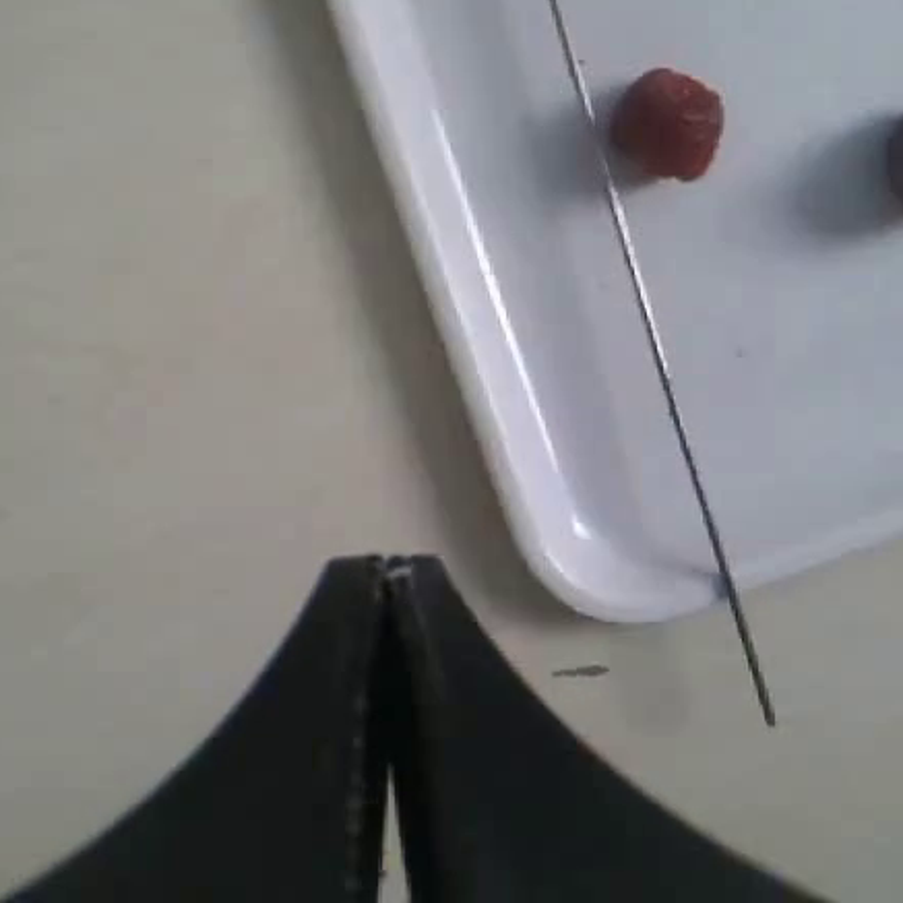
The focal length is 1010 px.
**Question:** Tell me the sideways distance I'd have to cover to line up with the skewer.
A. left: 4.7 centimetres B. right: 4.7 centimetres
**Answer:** B

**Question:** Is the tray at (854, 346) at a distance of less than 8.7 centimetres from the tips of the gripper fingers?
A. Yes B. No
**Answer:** B

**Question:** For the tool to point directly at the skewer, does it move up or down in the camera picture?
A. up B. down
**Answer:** A

